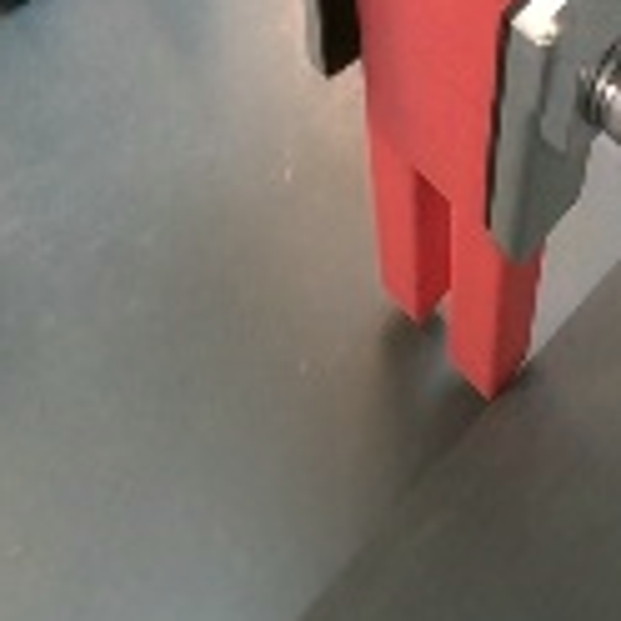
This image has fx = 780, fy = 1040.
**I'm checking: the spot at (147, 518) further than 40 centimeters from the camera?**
no

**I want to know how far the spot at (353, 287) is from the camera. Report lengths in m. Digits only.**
0.220

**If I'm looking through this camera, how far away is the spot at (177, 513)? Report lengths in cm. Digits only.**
19.8

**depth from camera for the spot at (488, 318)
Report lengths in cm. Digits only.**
16.5

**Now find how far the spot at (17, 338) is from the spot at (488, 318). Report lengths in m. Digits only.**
0.134

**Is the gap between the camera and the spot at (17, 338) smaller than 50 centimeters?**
yes

